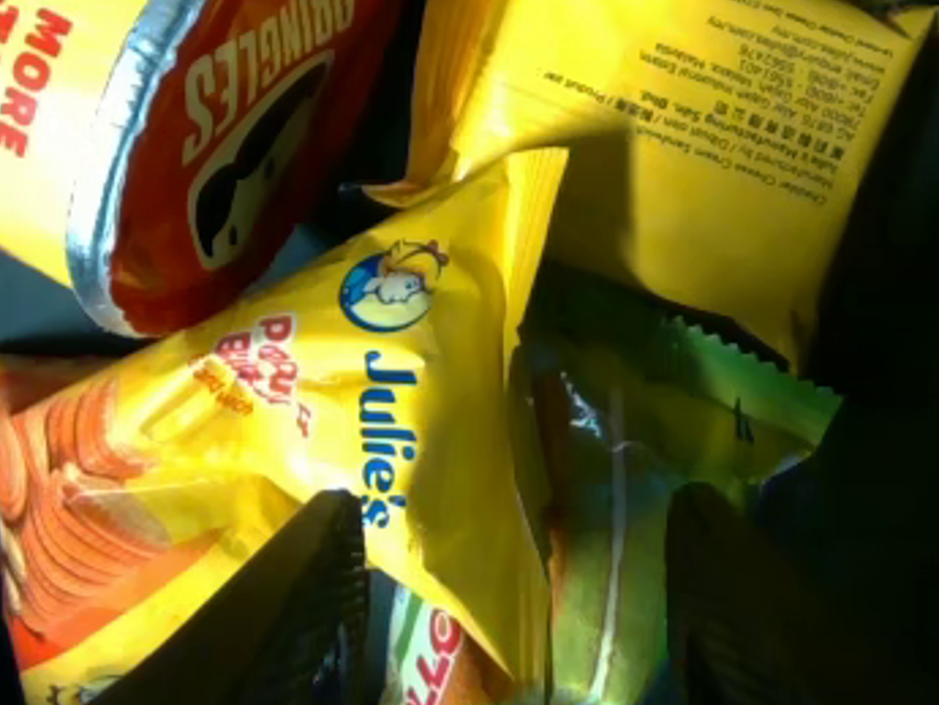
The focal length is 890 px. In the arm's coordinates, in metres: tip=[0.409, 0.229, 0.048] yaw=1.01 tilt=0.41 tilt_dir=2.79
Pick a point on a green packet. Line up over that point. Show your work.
Green packet: pixel (668, 412)
Spot straight below the gripper: (516, 502)
Error right in the image ~ 0.020 m
Error up in the image ~ 0.007 m
Image right, in the arm's axes = (cos(yaw), sin(yaw)) = (cos(1.01), sin(1.01)) = (0.532, 0.847)
Image up, in the arm's axes = (-sin(yaw), cos(yaw)) = (-0.847, 0.532)
Move = error right * image right + error up * image up = 0.020 * (0.532, 0.847) + 0.007 * (-0.847, 0.532) = (0.005, 0.021) m
New position = tip + move = (0.409, 0.229) + (0.005, 0.021) = (0.414, 0.250) m
Distance to move = sqrt(0.005**2 + 0.021**2) = 0.022 m
Lined up to begin with (within 0.02 m)? 0.022 >= 0.02, so no
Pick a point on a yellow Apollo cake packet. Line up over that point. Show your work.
Yellow Apollo cake packet: pixel (627, 44)
Spot straight below the gripper: (516, 502)
Error right in the image ~ 0.013 m
Error up in the image ~ 0.059 m
Image right, in the arm's axes = (cos(yaw), sin(yaw)) = (cos(1.01), sin(1.01)) = (0.532, 0.847)
Image up, in the arm's axes = (-sin(yaw), cos(yaw)) = (-0.847, 0.532)
Move = error right * image right + error up * image up = 0.013 * (0.532, 0.847) + 0.059 * (-0.847, 0.532) = (-0.043, 0.042) m
New position = tip + move = (0.409, 0.229) + (-0.043, 0.042) = (0.366, 0.271) m
Distance to move = sqrt((-0.043)**2 + 0.042**2) = 0.060 m
Lined up to begin with (within 0.02 m)? 0.060 >= 0.02, so no
